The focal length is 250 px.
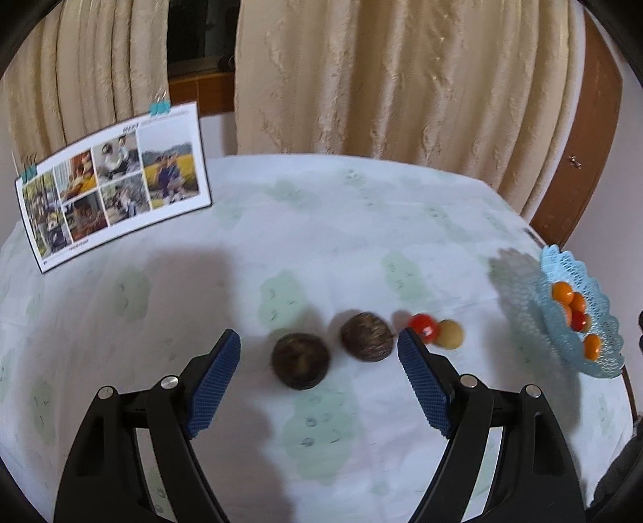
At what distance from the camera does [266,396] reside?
0.148 m

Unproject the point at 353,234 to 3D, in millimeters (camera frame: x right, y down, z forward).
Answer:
(38, -35, 275)

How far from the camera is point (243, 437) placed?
0.410 feet

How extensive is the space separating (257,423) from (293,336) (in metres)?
0.065

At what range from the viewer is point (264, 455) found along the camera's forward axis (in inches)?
4.66

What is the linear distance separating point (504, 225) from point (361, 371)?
38.9 centimetres

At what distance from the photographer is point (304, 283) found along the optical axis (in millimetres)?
221

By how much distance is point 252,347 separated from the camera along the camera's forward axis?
17.2 cm

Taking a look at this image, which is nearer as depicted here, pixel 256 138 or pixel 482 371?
pixel 482 371

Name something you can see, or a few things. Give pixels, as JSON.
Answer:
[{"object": "blue basket", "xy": [578, 281]}]

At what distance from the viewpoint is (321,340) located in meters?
0.167

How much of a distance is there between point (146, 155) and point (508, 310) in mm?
457

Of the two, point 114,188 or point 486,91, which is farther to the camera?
point 486,91

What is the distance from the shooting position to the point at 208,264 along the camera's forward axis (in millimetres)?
224

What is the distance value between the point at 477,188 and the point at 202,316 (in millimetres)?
554

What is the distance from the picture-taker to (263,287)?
21.3 centimetres

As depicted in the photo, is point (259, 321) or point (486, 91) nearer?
point (259, 321)

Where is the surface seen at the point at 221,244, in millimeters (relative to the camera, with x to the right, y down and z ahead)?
(-102, -22, 245)
